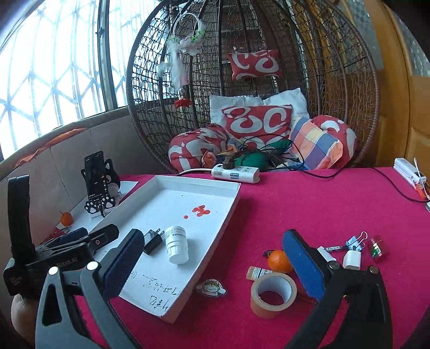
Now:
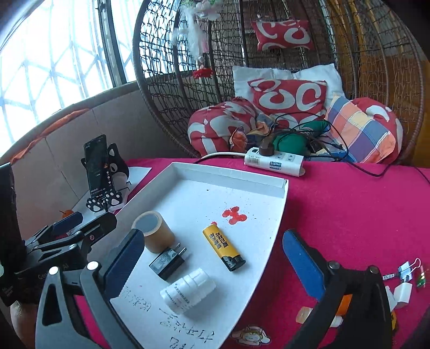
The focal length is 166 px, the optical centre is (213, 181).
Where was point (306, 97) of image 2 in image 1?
[272, 121]
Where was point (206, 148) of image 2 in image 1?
[182, 165]
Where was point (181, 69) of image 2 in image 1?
[165, 98]
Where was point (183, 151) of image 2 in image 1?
[164, 168]
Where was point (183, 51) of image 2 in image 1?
[167, 82]
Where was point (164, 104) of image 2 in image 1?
[149, 130]
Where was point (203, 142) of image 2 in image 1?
[180, 161]
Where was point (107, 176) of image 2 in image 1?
[103, 184]
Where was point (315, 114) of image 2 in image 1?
[280, 135]
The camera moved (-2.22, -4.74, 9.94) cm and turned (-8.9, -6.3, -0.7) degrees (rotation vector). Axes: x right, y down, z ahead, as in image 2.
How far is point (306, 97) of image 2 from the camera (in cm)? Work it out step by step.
In image 1: (272, 121)
Lens distortion: too large to triangulate
Depth by eye ≈ 58.5 cm
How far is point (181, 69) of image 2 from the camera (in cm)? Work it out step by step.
In image 1: (165, 98)
Lens distortion: too large to triangulate
Depth by eye ≈ 56.9 cm
